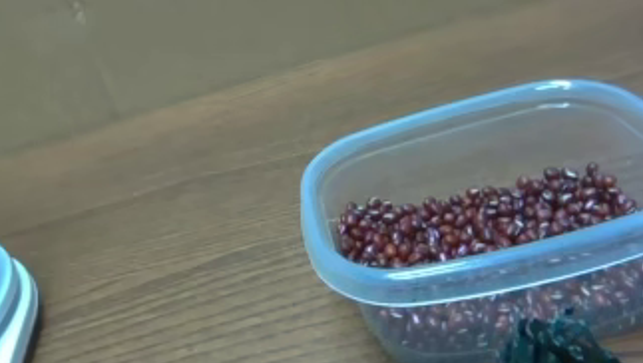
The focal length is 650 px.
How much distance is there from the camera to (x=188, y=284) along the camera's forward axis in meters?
0.397

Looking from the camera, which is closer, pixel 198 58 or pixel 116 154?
pixel 116 154

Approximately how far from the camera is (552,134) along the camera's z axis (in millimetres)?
351

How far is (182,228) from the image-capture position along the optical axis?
449 millimetres

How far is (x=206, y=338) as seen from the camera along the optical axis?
358 mm

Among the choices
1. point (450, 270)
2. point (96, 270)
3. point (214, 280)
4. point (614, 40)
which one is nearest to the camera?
point (450, 270)

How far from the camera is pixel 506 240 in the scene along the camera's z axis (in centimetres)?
33.3

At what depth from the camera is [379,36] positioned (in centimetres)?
62.0

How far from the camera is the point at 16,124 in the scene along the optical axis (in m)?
0.618

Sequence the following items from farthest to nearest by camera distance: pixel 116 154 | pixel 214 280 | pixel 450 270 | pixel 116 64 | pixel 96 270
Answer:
pixel 116 64 > pixel 116 154 > pixel 96 270 > pixel 214 280 > pixel 450 270

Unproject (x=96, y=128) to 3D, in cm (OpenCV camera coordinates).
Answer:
(-22.7, -5.2, 62.5)

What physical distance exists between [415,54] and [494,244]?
28.2 cm

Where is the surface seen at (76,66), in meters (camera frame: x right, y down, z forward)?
(-0.239, -0.111, 0.597)

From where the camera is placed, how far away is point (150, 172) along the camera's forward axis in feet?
1.718

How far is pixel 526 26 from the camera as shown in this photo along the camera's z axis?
0.573 meters

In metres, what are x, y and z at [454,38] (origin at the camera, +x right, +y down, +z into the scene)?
(0.113, -0.125, 0.585)

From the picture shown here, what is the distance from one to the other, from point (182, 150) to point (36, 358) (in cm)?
22.0

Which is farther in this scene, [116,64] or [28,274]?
[116,64]

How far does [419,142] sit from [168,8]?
0.331m

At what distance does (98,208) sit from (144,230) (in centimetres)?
6.3

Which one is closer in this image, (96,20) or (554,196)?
(554,196)

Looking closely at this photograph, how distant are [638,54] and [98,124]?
18.27 inches

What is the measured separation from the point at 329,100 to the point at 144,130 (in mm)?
179
